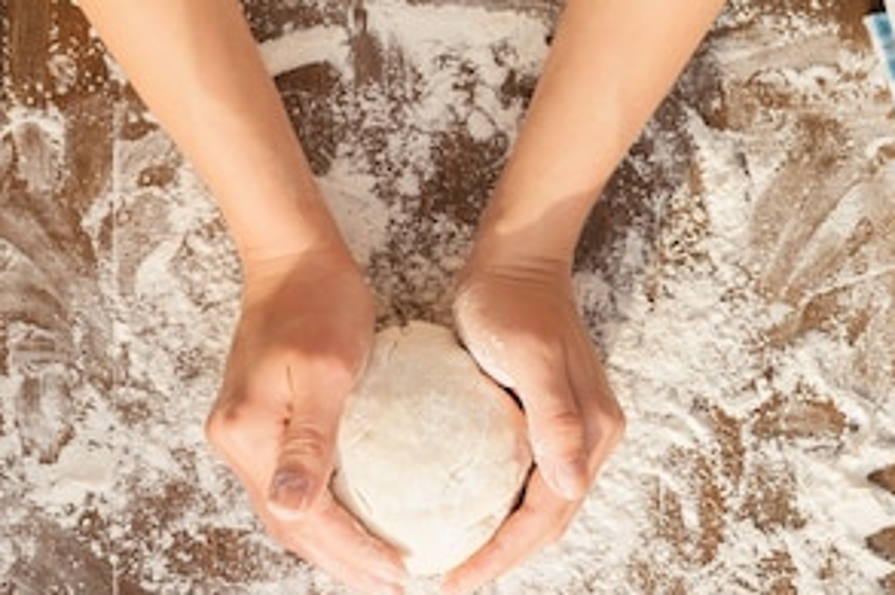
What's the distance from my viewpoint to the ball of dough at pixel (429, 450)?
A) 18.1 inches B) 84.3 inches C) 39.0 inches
C
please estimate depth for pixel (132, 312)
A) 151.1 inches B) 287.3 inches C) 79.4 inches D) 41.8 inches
D
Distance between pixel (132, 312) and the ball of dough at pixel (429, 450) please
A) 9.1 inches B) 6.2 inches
B
